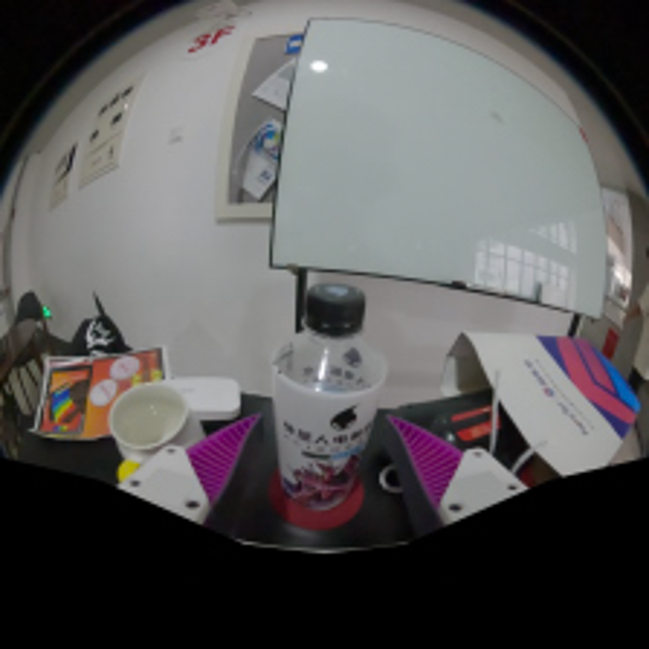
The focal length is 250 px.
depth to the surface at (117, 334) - 47.8 cm.
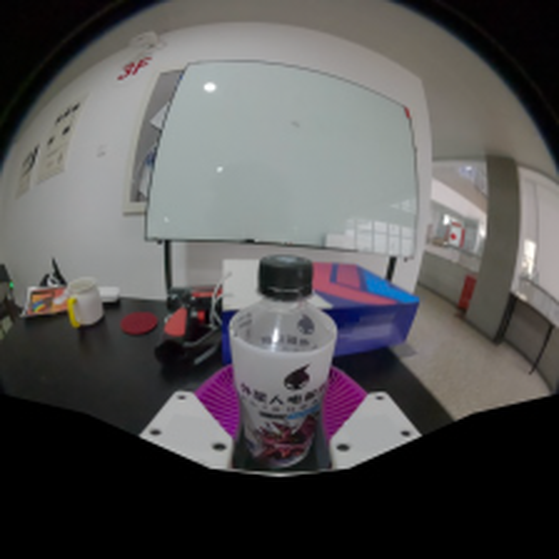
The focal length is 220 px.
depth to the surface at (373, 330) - 39.2 cm.
